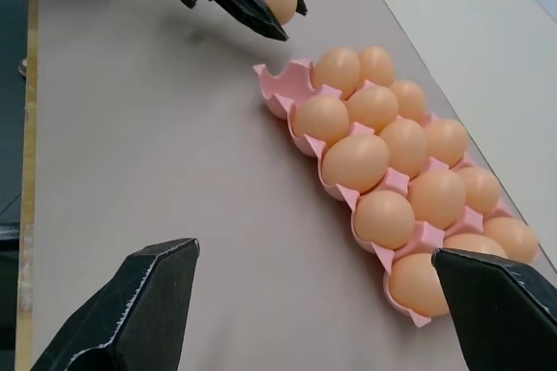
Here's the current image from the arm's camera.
Planning a pinch grasp on the egg @ [355, 164]: how wide is it?
(a) 8.2 cm (b) 4.2 cm (c) 16.0 cm (d) 31.3 cm
Answer: b
Give the depth of the egg @ [355, 164] relative to the camera.
(a) 24.8 cm (b) 13.5 cm
Answer: a
